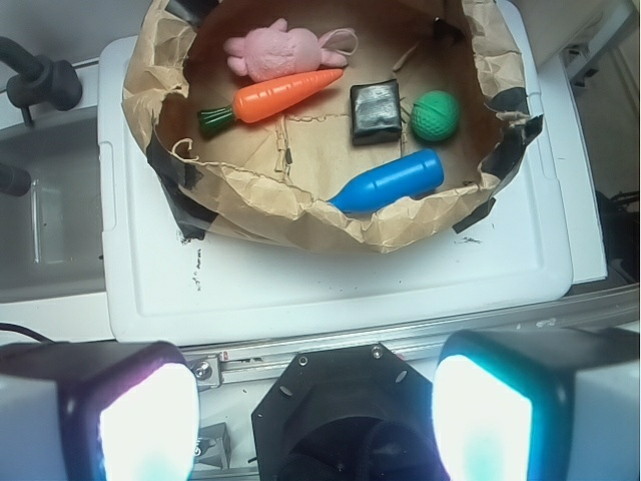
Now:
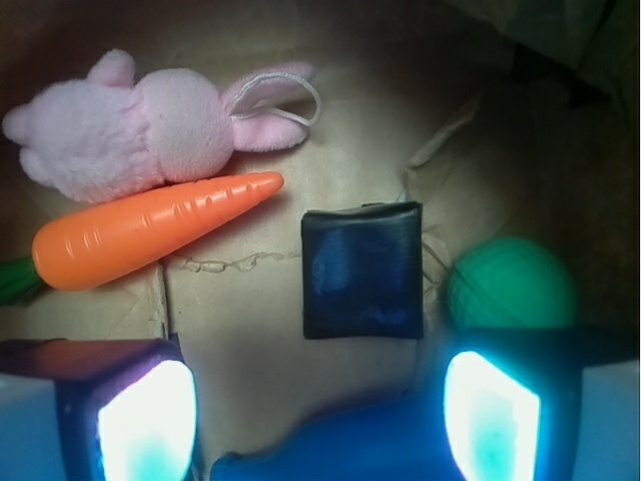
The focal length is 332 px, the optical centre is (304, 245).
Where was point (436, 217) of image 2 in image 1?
[404, 94]
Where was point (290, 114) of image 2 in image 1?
[342, 51]
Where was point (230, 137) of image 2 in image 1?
[320, 57]
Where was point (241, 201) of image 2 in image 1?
[327, 79]
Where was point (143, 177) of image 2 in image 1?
[289, 67]
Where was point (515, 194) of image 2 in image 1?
[439, 87]
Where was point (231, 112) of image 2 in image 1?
[322, 46]
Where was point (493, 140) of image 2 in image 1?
[428, 65]
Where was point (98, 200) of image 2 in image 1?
[267, 78]
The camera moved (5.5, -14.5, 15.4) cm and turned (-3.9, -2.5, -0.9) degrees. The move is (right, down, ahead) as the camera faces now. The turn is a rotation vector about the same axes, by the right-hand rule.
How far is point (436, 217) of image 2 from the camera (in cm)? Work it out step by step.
In image 1: (404, 94)
Lens distortion: small
With the camera's turn undone = (404, 94) rotated by (3.9, 2.5, 0.9) degrees = (426, 65)
Shift in y = 65 - 217 = -152 px
Pixels from centre = 65 - 245 = -180 px
Depth = (focal length × move down - pixels from centre × move ahead) / shift = (332 × (-14.5) - (-180) × 15.4) / (-152) = (-4814 - (-2772)) / (-152) = -2042 / (-152) = 13.4 cm
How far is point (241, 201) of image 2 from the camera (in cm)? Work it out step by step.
In image 1: (327, 79)
Lens distortion: small
With the camera's turn undone = (327, 79) rotated by (3.9, 2.5, 0.9) degrees = (346, 49)
Shift in y = 49 - 201 = -152 px
Pixels from centre = 49 - 245 = -196 px
Depth = (focal length × move down - pixels from centre × move ahead) / shift = (332 × (-14.5) - (-196) × 15.4) / (-152) = (-4814 - (-3018.4)) / (-152) = -1795.6 / (-152) = 11.8 cm
